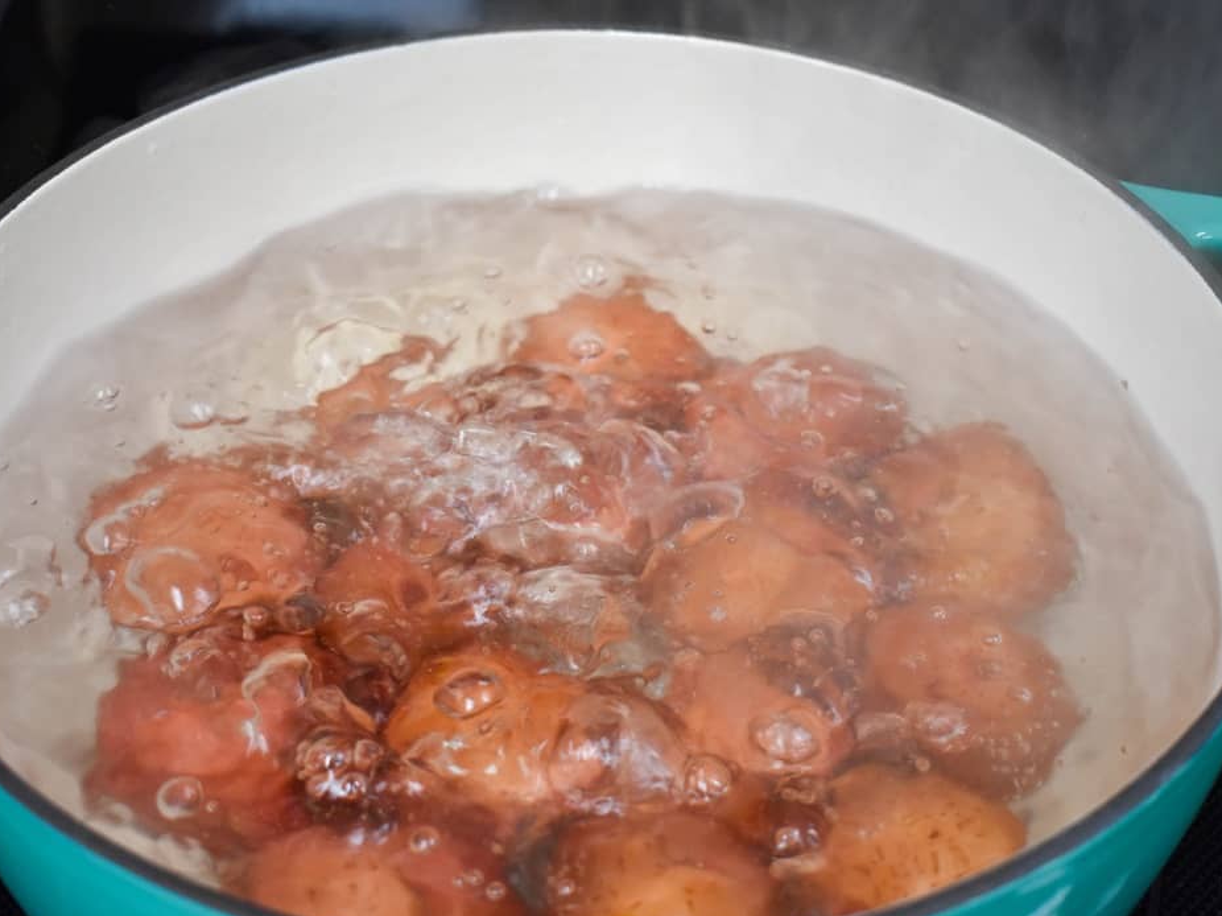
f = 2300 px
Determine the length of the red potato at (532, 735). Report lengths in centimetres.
6 centimetres
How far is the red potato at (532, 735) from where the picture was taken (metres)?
0.46 metres
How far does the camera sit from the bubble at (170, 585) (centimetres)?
49 centimetres
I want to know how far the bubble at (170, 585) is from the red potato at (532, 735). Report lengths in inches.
3 inches
